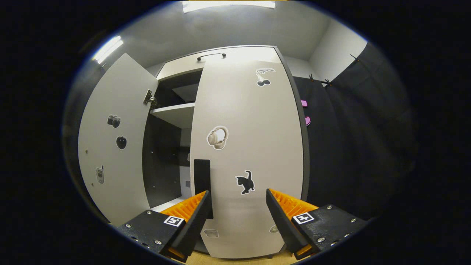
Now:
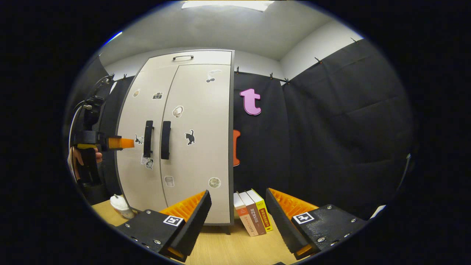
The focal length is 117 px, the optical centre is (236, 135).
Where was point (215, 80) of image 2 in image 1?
[270, 83]
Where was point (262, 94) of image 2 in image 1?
[307, 99]
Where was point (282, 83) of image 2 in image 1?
[323, 85]
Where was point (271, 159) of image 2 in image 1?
[324, 178]
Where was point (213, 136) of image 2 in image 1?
[284, 175]
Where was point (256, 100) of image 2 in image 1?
[303, 107]
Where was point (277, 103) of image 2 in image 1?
[325, 110]
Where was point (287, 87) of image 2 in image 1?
[331, 89]
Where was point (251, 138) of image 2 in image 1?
hidden
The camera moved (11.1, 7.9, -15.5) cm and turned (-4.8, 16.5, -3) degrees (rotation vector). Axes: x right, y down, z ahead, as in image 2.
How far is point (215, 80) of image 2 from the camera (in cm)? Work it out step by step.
Same point in image 1: (270, 83)
Lens distortion: too large to triangulate
Depth by eye: about 44.3 cm
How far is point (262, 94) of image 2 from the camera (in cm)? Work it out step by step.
Same point in image 1: (307, 99)
Lens distortion: too large to triangulate
Depth by eye: about 104.8 cm
